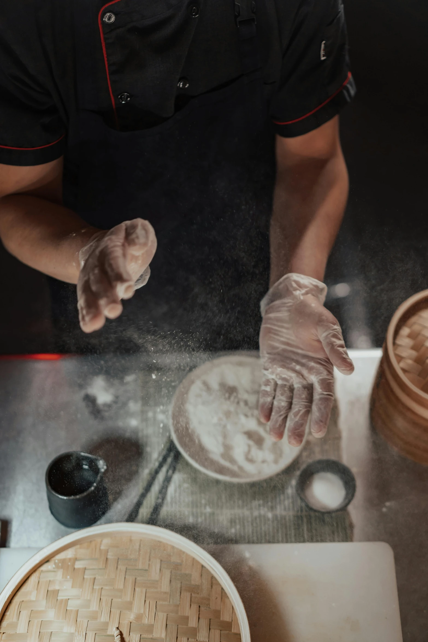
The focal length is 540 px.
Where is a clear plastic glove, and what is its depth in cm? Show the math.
Location: (298, 358)
Opposite edges: (297, 445), (300, 274)
Apparent size = √((300 − 297)² + (445 − 274)²) = 171 px
True size ≈ 23.6 cm
Depth = focal length × true size / apparent size = 540 × 23.6 / 171 = 74.5 cm
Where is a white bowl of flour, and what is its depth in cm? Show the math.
Location: (227, 422)
Opposite edges: (199, 368), (256, 481)
Apparent size = √((256 − 199)² + (481 − 368)²) = 127 px
True size ≈ 17.1 cm
Depth = focal length × true size / apparent size = 540 × 17.1 / 127 = 72.7 cm
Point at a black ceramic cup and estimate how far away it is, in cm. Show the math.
Location: (76, 488)
Opposite edges: (73, 450), (80, 527)
Apparent size = √((80 − 73)² + (527 − 450)²) = 77 px
True size ≈ 9.4 cm
Depth = focal length × true size / apparent size = 540 × 9.4 / 77 = 65.9 cm
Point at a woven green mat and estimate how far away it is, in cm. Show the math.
Location: (237, 501)
Opposite edges: (146, 445), (350, 536)
Apparent size = √((350 − 146)² + (536 − 445)²) = 223 px
True size ≈ 28.4 cm
Depth = focal length × true size / apparent size = 540 × 28.4 / 223 = 68.8 cm
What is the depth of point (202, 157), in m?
0.852
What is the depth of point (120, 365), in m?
0.763
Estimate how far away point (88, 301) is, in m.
0.534
